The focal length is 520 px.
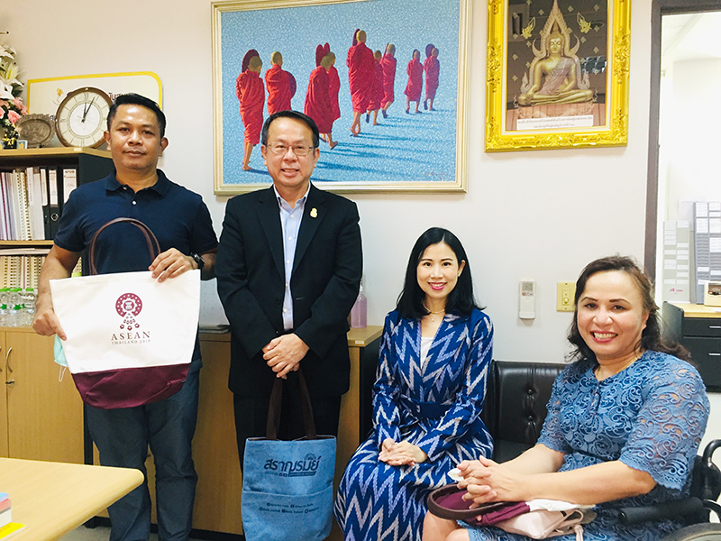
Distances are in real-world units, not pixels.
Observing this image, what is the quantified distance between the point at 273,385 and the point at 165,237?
2.19ft

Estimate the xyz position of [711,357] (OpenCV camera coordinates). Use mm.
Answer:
(2728, 676, 4047)

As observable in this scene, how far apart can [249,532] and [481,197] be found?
63.6 inches

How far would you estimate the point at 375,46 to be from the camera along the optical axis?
7.69 ft

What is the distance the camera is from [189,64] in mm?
2559

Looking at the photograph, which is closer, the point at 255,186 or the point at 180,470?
the point at 180,470

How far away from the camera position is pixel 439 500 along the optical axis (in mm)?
1381

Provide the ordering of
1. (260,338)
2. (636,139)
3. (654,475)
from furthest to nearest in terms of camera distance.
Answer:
(636,139), (260,338), (654,475)

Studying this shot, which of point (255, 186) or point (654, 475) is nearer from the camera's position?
point (654, 475)

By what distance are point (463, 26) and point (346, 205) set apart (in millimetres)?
967

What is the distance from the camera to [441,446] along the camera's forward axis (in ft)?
5.82

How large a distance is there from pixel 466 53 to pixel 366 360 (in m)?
1.38

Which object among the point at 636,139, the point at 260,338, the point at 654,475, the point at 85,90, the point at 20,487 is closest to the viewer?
the point at 20,487

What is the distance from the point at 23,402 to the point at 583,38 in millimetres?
2895

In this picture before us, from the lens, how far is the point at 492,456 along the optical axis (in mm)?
1896

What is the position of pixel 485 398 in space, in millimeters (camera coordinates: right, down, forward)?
(489, 500, 2041)

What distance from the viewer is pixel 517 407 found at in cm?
204

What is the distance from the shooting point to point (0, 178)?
8.20 ft

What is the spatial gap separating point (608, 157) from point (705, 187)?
3.91 metres

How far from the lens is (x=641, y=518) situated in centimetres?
119

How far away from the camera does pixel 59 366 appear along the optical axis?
2.28 metres

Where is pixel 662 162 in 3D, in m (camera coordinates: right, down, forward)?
(3.06, -1.09, 5.28)

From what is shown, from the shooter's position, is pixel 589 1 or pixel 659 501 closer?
pixel 659 501
